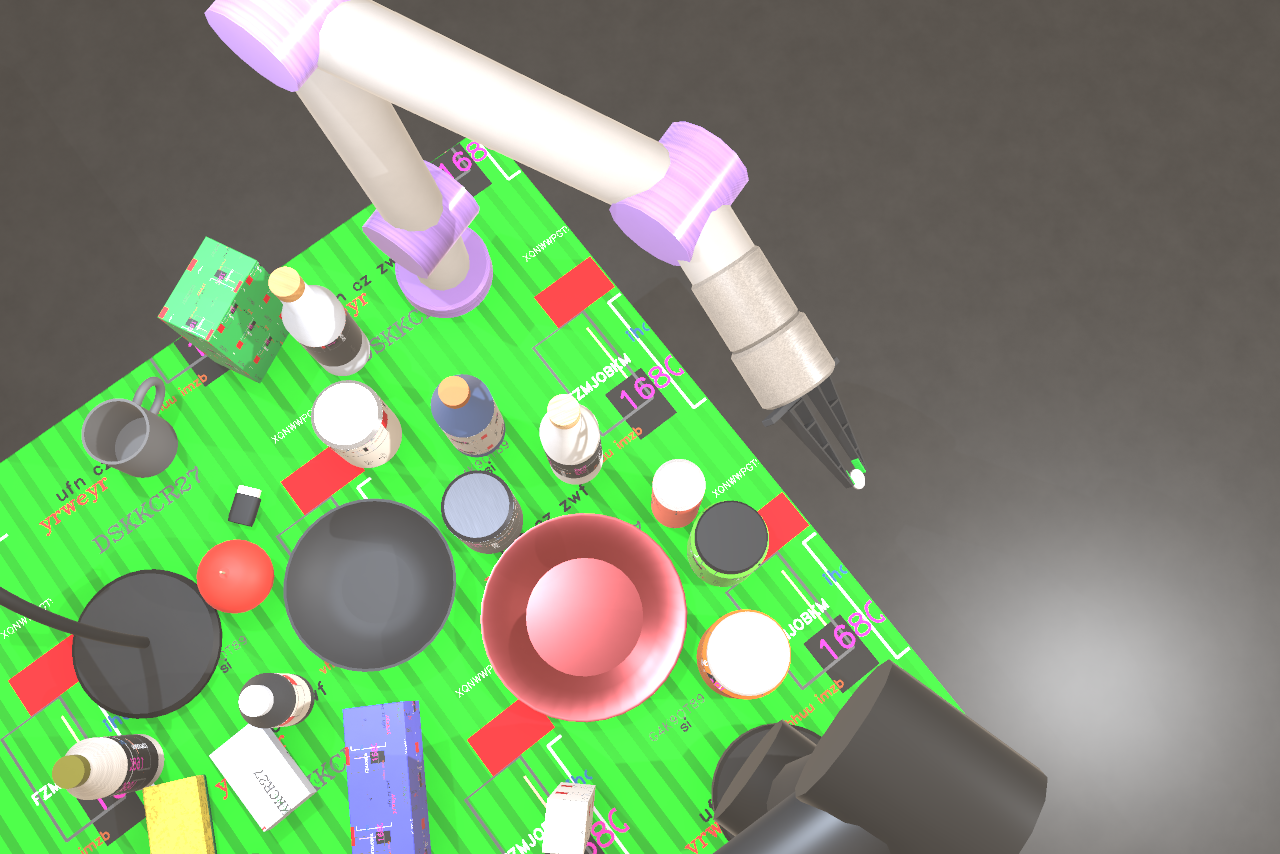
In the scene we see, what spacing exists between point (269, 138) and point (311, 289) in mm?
1035

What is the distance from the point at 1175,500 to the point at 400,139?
4.777 feet

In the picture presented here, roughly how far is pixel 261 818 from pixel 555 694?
32.2 cm

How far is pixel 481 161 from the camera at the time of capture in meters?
1.386

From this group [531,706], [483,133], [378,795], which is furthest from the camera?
[531,706]

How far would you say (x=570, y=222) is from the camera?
2028mm

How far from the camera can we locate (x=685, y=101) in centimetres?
207.8

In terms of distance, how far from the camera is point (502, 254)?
4.463ft

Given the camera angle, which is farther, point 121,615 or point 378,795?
point 121,615

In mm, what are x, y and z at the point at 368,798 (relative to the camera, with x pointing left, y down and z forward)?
(265, 363, 1143)

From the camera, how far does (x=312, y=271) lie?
4.446 feet

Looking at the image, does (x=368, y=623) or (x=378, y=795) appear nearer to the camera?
(x=378, y=795)

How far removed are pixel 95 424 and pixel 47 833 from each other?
429mm

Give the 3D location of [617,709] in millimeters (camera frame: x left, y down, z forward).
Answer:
(24, 297, 1230)

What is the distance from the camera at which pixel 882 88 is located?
2.085 metres

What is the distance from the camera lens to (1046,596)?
74.32 inches

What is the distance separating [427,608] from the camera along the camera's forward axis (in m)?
1.259

